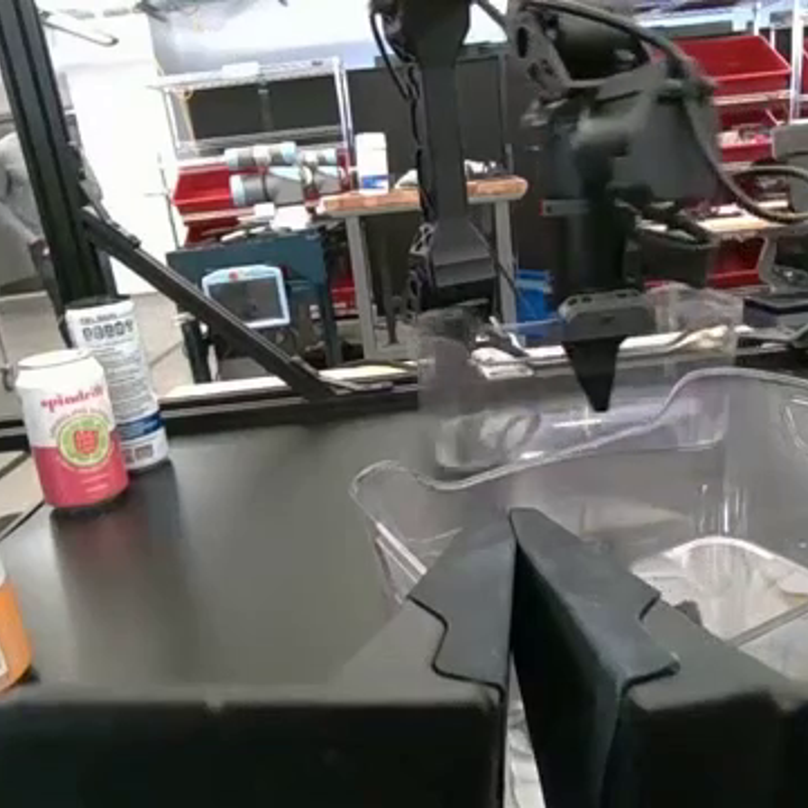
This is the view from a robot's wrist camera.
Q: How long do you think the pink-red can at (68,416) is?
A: I'd put the pink-red can at (68,416) at 129 mm.
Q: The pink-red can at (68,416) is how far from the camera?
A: 581 mm or so.
